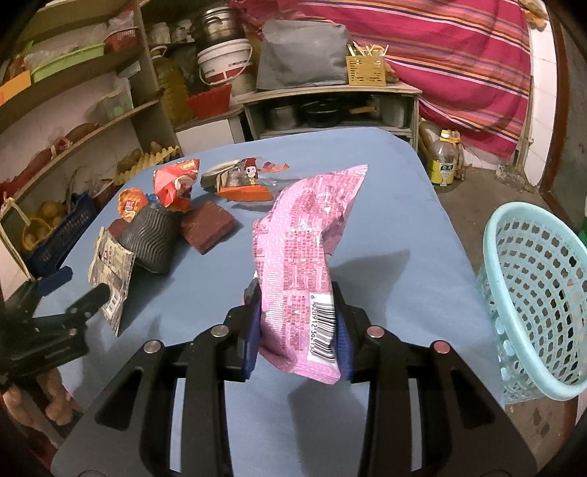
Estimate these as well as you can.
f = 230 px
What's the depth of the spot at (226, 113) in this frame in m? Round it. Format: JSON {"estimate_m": 0.88}
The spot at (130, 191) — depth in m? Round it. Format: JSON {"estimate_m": 0.27}
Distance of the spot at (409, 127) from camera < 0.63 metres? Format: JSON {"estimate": false}
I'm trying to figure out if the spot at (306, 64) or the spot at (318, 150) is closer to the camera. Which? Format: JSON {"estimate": "spot at (318, 150)"}
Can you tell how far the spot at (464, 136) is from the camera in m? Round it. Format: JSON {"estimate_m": 1.01}
